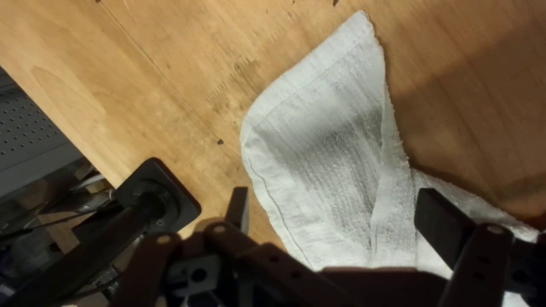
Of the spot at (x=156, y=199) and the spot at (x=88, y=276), the spot at (x=156, y=199) is lower.
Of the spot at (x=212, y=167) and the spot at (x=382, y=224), the spot at (x=212, y=167) is lower.
